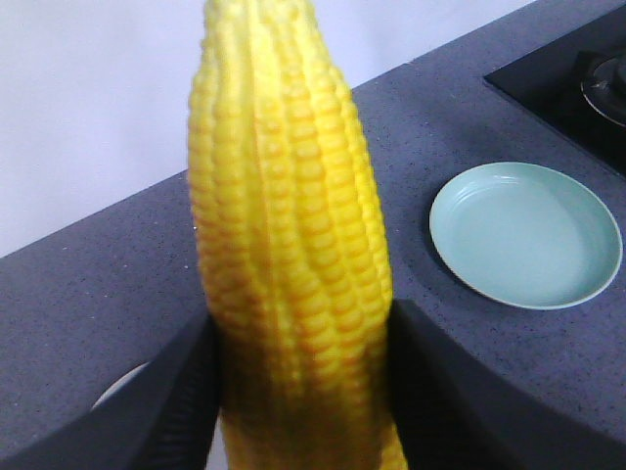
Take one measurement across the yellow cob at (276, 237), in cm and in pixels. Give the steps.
Physical size ≈ 4.1 cm
Edge pixels: (198, 247), (382, 225)
Size in pixels = √((382 - 198)² + (247 - 225)²) = 185 px
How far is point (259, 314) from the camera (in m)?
0.098
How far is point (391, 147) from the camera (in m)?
0.655
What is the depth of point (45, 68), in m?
0.503
